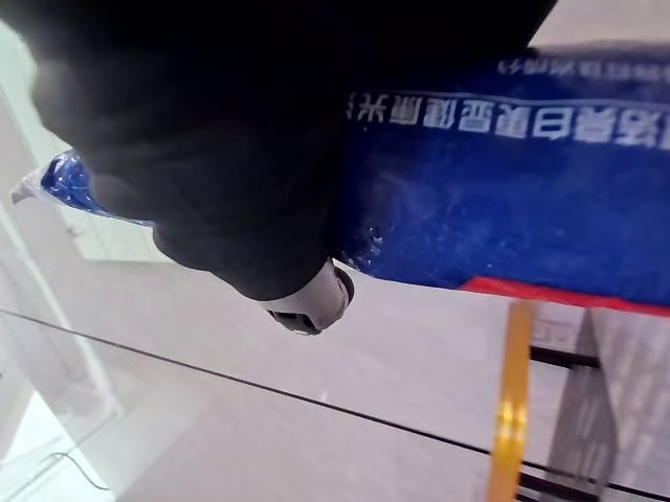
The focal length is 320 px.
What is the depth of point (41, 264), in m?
0.621
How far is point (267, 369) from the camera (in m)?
0.428
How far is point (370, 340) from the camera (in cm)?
32.8
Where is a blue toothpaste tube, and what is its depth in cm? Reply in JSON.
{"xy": [503, 199], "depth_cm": 6.3}
